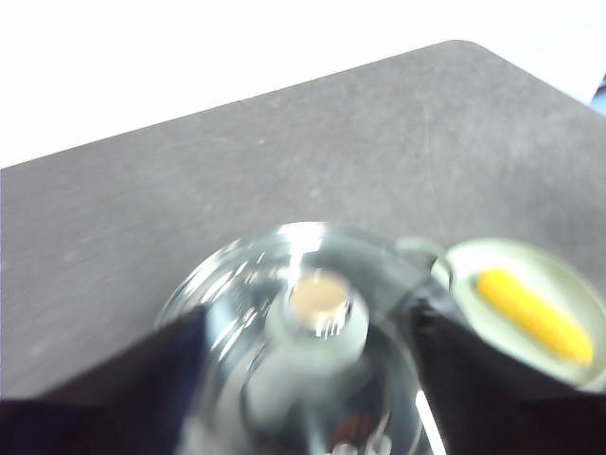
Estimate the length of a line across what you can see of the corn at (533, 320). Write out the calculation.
Physical size ≈ 3.8 cm
Edges: (526, 331), (546, 303)
Apparent size = √((546 − 526)² + (331 − 303)²) = 34 px
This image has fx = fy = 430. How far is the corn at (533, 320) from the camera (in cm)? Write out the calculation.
Distance from the camera = focal length × physical size / apparent size = 430 × 3.8 / 34 = 48.1 cm
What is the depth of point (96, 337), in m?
0.479
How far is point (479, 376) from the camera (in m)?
0.088
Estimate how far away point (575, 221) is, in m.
0.588
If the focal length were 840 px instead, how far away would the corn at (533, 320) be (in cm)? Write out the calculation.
Distance from the camera = focal length × physical size / apparent size = 840 × 3.8 / 34 = 93.9 cm
